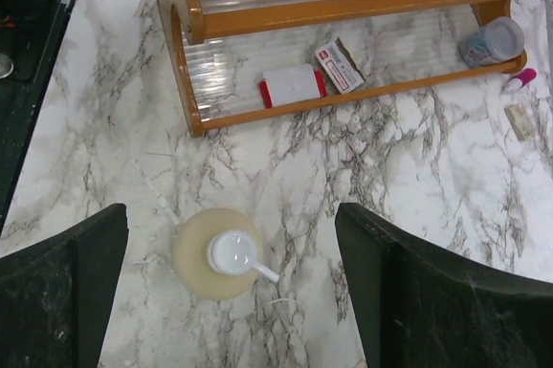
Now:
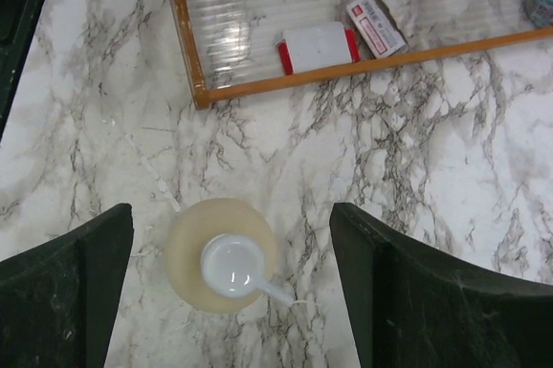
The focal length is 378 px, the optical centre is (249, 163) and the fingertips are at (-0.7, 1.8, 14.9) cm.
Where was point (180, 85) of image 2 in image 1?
[177, 117]
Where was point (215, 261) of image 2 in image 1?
[222, 248]
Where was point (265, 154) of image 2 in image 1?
[250, 174]
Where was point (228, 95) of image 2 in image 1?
[218, 125]
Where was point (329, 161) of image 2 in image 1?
[304, 179]
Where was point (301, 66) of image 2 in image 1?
[279, 100]
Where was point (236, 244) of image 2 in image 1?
[237, 235]
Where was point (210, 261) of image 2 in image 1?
[217, 249]
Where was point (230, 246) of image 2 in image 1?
[233, 237]
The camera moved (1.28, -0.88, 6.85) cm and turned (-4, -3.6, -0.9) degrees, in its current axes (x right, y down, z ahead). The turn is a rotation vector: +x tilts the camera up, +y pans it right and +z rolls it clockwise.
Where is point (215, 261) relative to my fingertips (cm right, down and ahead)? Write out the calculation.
Same point in image 1: (222, 248)
Lens distortion: small
Without the rotation = (222, 248) rotated by (4, 3.6, 0.9) degrees = (245, 220)
Shift in y = 220 − 261 = -41 px
Pixels from centre = 220 − 163 = 57 px
Depth = (focal length × move down − pixels from centre × move ahead) ÷ shift = (378 × (-0.88) − 57 × 6.85) ÷ (-41) = (-332.64 − 390.45) ÷ (-41) = -723.09 ÷ (-41) = 17.6 cm
Right of the camera = (x − centre x) × depth ÷ focal length = (215 − 249) × 17.6 ÷ 378 = -1.6 cm
Down from the camera = (y − centre y) × depth ÷ focal length = (261 − 163) × 17.6 ÷ 378 = 4.6 cm
From the fingertips = (right, down, depth) − fingertips = (-1.6, 4.6, 17.6) − (-0.7, 1.8, 14.9) = (-0.9, 2.8, 2.7) cm
Would closing now pinch that exact spot? no
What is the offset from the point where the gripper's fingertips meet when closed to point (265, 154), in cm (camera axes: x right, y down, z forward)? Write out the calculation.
Same point in image 1: (250, 174)
Lens distortion: small
Without the rotation = (250, 174) rotated by (4, 3.6, 0.9) degrees = (274, 148)
Shift in x = 274 − 265 = 9 px, too small to triangulate
Estimated depth ≈ 38.2 cm
Right of the camera = (x − centre x) × depth ÷ focal length = (265 − 249) × 38.2 ÷ 378 = 1.6 cm
Down from the camera = (y − centre y) × depth ÷ focal length = (154 − 163) × 38.2 ÷ 378 = -0.9 cm
From the fingertips = (right, down, depth) − fingertips = (1.6, -0.9, 38.2) − (-0.7, 1.8, 14.9) = (2.3, -2.7, 23.3) cm
Would closing now pinch that exact spot? no
